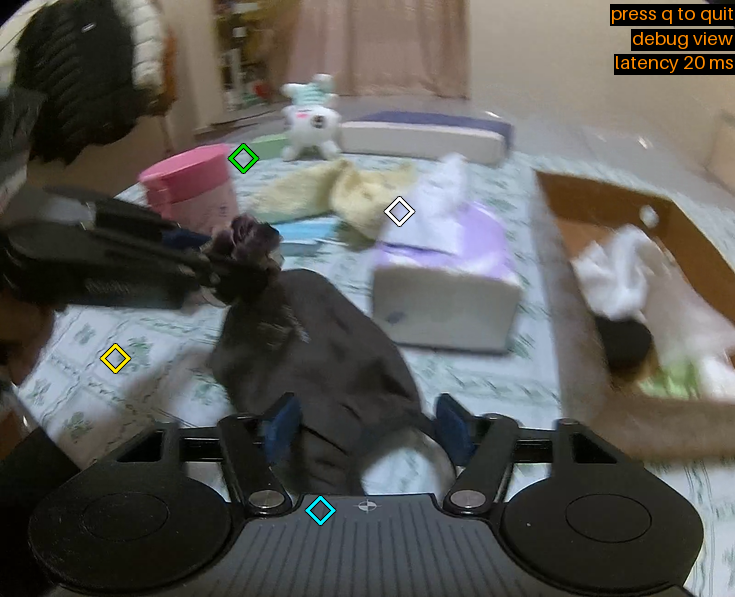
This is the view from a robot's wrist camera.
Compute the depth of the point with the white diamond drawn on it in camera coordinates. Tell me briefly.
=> The point with the white diamond drawn on it sits about 9.1 inches away.
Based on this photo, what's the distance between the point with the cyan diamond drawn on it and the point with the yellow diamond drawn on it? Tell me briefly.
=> My estimate is 11.4 inches.
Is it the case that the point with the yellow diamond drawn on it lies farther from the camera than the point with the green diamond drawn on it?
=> No.
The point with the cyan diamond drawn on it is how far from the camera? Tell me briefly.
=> 2.3 inches or so.
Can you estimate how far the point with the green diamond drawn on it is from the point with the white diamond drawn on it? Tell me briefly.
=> roughly 25.6 inches
